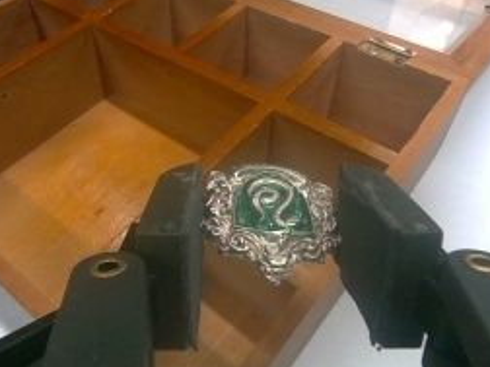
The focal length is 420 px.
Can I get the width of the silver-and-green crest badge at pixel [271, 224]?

0.031 m.

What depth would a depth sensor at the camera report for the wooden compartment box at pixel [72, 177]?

0.235 m.

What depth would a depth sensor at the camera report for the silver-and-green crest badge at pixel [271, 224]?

0.090 m.

